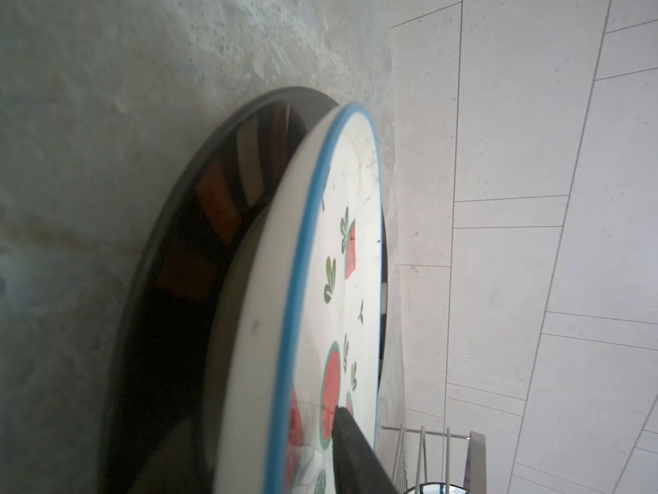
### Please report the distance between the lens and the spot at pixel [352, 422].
Approx. 8.2 cm

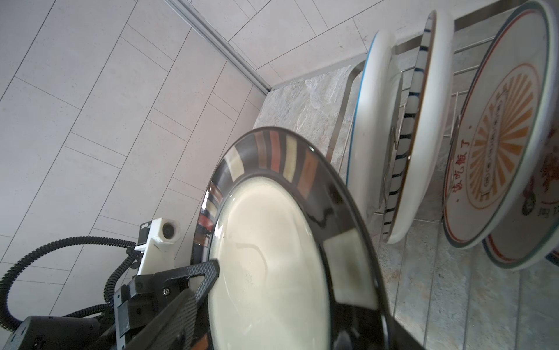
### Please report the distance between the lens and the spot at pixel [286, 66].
Approx. 63.3 cm

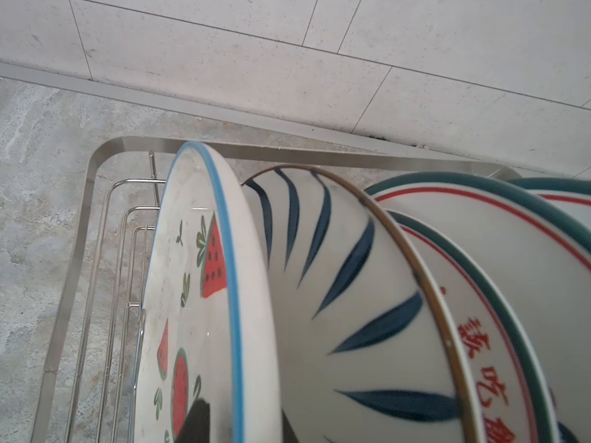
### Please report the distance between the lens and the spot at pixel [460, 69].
Approx. 36.9 cm

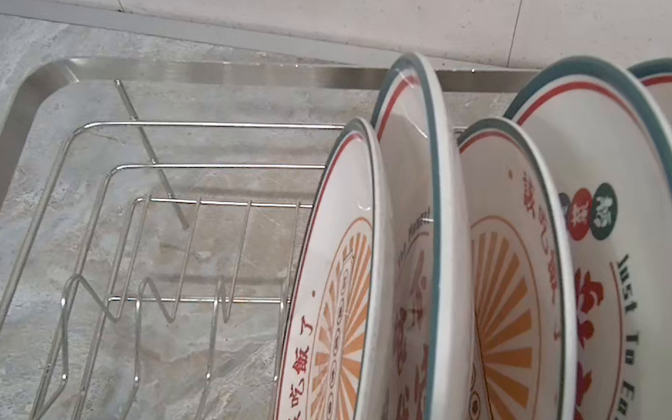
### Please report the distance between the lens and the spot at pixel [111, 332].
Approx. 33.7 cm

